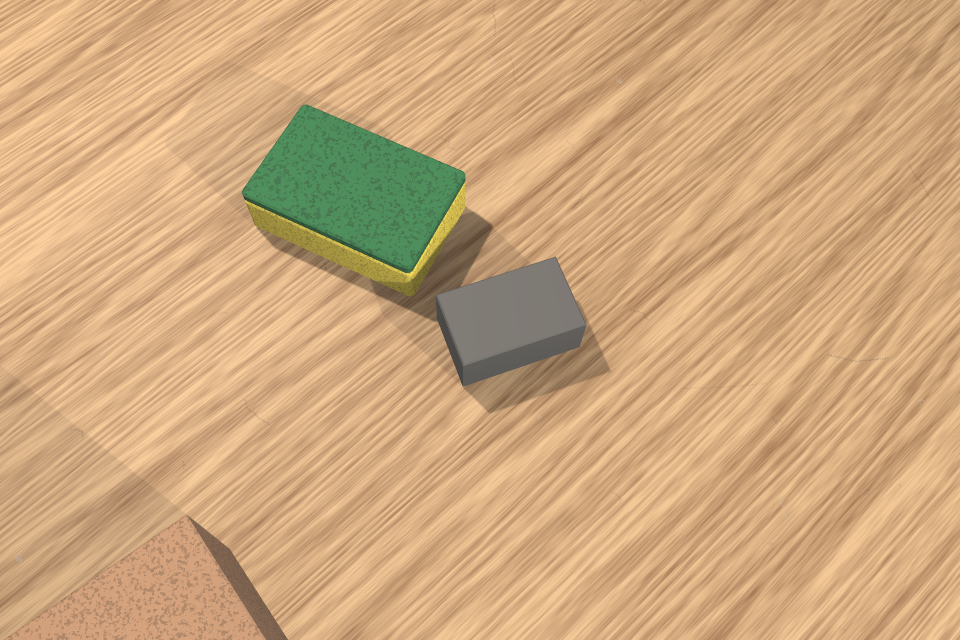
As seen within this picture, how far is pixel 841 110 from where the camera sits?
0.49 m

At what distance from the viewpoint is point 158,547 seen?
32.5 centimetres

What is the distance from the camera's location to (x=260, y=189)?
43.0cm

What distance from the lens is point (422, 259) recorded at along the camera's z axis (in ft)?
1.40

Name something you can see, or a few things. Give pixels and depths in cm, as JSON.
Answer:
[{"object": "block", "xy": [509, 320], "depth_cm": 41.0}]

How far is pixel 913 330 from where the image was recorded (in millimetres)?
442

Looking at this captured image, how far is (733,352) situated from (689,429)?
0.04 m

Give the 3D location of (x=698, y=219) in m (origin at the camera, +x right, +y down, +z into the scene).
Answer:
(0.110, -0.050, 0.465)

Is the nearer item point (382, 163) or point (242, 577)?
point (242, 577)

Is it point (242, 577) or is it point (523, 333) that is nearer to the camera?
point (242, 577)

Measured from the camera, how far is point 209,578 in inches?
12.65

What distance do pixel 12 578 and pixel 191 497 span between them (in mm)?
78

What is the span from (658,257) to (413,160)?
0.422 ft

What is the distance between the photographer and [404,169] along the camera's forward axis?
1.432 ft

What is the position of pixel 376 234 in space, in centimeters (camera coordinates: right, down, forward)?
(-4.7, -3.9, 42.2)

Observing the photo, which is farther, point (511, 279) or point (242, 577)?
point (511, 279)

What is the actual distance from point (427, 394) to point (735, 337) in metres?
0.15

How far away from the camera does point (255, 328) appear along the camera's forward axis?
436 millimetres
